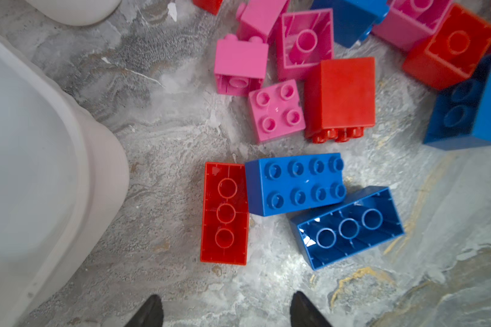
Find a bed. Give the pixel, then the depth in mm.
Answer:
This image doesn't seem to have a bed in it.
please estimate depth for the upside-down red oblong brick
Use a full sentence.
Answer:
The range from the camera to the upside-down red oblong brick is 142 mm.
